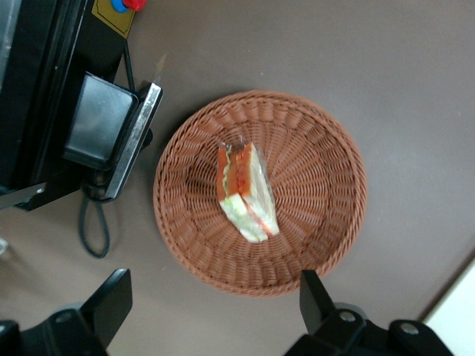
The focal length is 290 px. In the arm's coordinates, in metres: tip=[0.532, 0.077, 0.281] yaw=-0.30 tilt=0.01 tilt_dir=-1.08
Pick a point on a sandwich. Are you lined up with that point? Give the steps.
Sandwich: at (245, 192)
Where the gripper would land: (226, 203)
Offset right in the image ≈ 0.021 m
Offset up in the image ≈ 0.014 m
Image right, in the arm's axes = (cos(yaw), sin(yaw)) = (cos(-0.30), sin(-0.30)) = (0.955, -0.296)
Image up, in the arm's axes = (-sin(yaw), cos(yaw)) = (0.296, 0.955)
Move = offset right * image right + offset up * image up = 0.021 * (0.955, -0.296) + 0.014 * (0.296, 0.955) = (0.024, 0.007) m
Goal = tip + move = (0.532, 0.077) + (0.024, 0.007) = (0.556, 0.084) m
Distance to move = sqrt(0.024^2 + 0.007^2) = 0.025 m
Lined up (within 0.02 m)? 0.025 >= 0.02, so no
